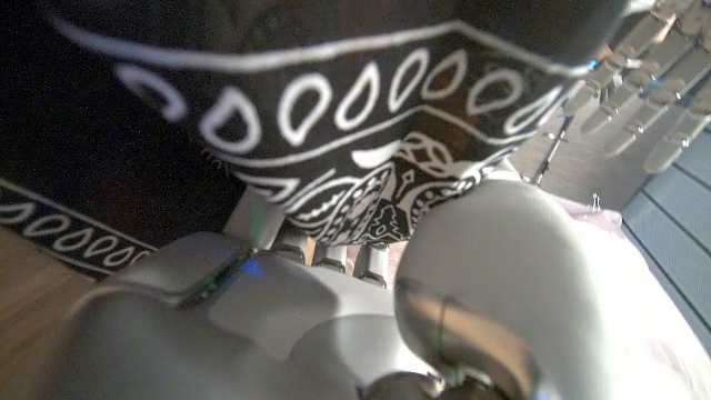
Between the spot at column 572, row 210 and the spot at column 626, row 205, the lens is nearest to the spot at column 572, row 210.
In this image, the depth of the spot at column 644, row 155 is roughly 1.52m.
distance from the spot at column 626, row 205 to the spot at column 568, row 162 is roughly 0.48m
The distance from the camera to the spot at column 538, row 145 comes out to 1.66m.
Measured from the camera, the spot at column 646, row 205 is 1.56m away.
